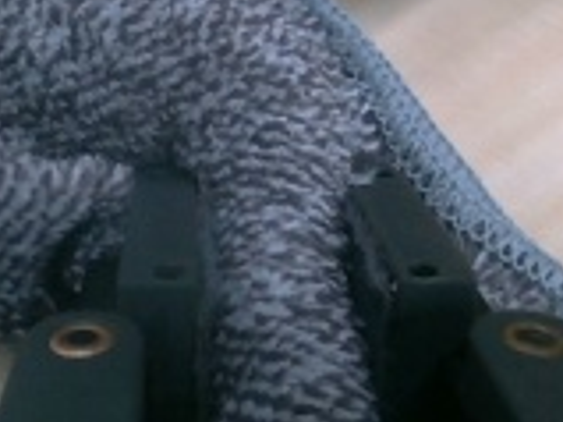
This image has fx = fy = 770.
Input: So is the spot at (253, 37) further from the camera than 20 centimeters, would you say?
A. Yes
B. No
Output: B.
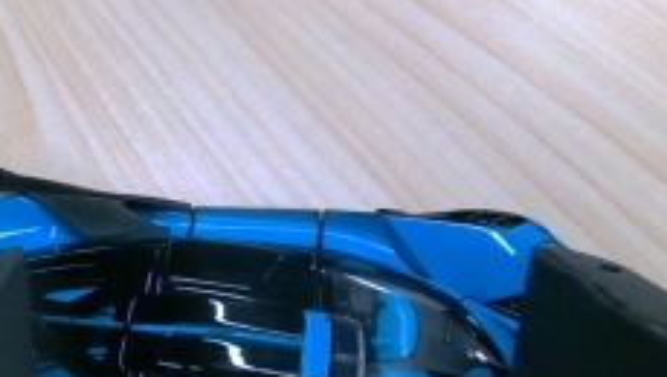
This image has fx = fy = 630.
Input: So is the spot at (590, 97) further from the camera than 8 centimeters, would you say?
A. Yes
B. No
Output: A.
